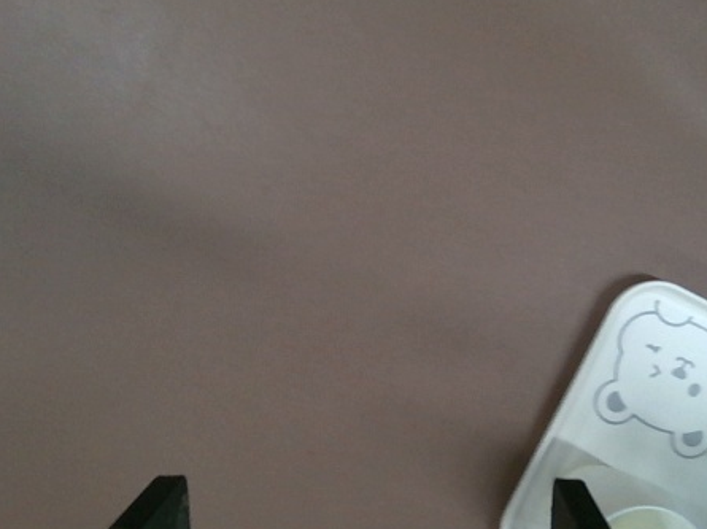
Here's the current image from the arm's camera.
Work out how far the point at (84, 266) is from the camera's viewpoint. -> Somewhere near 407 millimetres.
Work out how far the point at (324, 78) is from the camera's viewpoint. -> Somewhere near 393 millimetres.
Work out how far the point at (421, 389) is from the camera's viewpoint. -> Somewhere near 409 millimetres.
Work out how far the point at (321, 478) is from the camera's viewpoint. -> Somewhere near 415 millimetres.
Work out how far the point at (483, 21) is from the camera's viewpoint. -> Somewhere near 387 millimetres.
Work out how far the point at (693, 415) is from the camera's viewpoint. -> Somewhere near 403 millimetres.
